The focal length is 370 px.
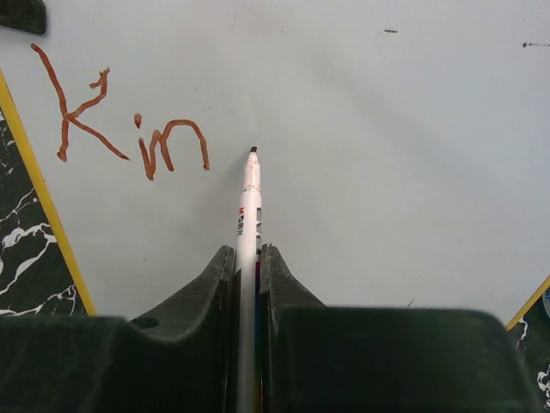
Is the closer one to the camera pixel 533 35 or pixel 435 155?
pixel 533 35

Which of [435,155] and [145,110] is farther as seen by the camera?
[435,155]

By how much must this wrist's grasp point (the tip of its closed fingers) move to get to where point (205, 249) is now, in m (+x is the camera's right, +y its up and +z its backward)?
(-0.034, -0.009, -0.089)

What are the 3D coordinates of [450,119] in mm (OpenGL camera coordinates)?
(90, 45, -192)

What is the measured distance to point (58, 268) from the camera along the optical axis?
32.7 cm

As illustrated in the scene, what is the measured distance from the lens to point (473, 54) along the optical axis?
6.81 inches

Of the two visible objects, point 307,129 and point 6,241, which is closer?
point 307,129

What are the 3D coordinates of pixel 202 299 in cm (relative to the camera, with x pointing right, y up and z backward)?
(-1.8, -2.3, -8.9)

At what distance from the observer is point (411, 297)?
0.282 meters

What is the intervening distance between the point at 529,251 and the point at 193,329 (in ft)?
0.892

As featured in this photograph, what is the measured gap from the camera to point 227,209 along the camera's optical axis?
0.719 ft

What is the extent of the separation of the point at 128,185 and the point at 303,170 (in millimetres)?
97

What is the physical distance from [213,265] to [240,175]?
9.2 centimetres

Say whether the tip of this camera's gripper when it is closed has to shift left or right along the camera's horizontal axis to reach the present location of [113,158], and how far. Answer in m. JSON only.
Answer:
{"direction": "left", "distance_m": 0.074}

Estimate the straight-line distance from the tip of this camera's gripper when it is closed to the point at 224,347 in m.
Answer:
0.055

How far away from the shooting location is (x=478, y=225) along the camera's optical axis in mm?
240

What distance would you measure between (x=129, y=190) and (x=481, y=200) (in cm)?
20.8

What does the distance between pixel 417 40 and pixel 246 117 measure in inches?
3.35

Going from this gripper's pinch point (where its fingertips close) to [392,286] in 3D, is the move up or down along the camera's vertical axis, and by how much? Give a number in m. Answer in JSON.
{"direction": "down", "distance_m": 0.039}

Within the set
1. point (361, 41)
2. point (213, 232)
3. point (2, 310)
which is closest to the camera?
point (361, 41)

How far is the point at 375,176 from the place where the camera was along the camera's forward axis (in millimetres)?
211

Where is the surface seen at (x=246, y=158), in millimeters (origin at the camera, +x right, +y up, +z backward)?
(-15, 25, -198)

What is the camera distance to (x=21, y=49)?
0.157m

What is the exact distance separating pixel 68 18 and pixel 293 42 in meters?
0.094

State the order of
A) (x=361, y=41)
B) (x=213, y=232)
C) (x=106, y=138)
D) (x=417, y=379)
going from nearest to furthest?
1. (x=417, y=379)
2. (x=361, y=41)
3. (x=106, y=138)
4. (x=213, y=232)

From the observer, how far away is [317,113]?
0.185 meters

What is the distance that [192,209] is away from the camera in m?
0.218
